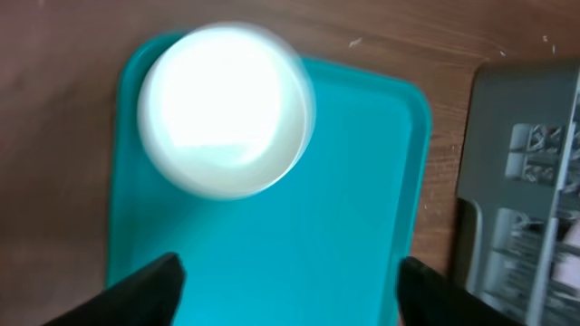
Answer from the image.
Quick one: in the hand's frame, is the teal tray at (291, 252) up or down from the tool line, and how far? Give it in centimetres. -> down by 14.1
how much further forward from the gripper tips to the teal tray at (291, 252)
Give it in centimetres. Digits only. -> 15.9
